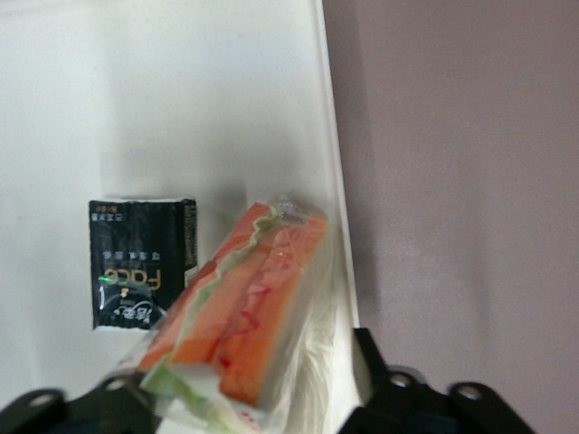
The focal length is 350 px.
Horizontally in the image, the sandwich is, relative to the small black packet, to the right.
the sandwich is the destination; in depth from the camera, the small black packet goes closer
